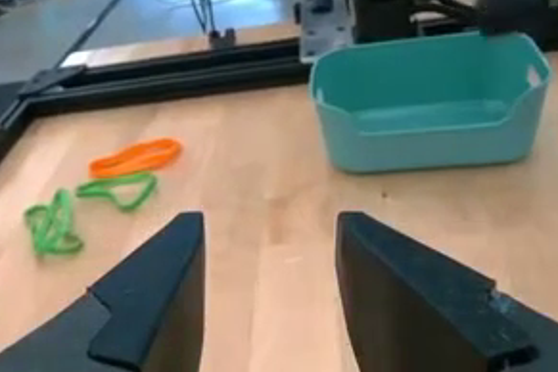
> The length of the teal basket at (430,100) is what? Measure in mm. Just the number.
143
